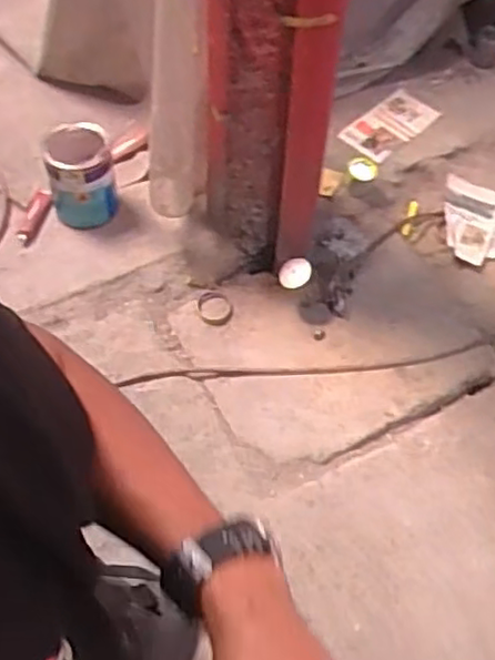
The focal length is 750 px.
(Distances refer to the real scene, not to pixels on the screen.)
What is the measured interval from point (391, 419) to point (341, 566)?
0.327 m

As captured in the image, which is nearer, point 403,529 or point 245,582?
point 245,582

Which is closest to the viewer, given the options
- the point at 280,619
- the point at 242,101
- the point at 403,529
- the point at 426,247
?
the point at 280,619

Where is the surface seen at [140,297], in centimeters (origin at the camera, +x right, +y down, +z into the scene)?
(-23.3, -7.0, 163.9)

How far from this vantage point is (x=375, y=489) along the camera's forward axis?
5.016 ft

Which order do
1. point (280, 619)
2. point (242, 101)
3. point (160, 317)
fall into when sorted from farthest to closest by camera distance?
1. point (160, 317)
2. point (242, 101)
3. point (280, 619)

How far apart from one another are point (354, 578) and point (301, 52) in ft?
3.174

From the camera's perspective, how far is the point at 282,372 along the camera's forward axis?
161.9 cm

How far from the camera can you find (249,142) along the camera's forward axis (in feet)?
4.640

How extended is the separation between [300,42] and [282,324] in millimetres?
658

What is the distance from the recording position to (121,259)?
1700 mm

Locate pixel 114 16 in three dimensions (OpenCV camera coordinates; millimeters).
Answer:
(-266, -631, 1520)

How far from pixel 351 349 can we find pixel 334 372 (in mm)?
66

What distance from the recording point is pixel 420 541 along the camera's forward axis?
1.483 metres

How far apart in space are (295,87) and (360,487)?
2.594 ft

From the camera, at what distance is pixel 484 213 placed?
1.878 meters

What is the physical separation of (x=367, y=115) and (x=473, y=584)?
3.769 feet

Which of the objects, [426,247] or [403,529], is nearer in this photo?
[403,529]

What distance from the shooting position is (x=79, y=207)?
1610 millimetres

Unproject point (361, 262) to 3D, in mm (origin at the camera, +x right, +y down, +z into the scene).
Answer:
(257, -153, 1694)

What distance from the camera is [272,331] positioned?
1.671 metres

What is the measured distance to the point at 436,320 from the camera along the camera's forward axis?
1.739m

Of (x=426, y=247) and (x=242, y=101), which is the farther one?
(x=426, y=247)
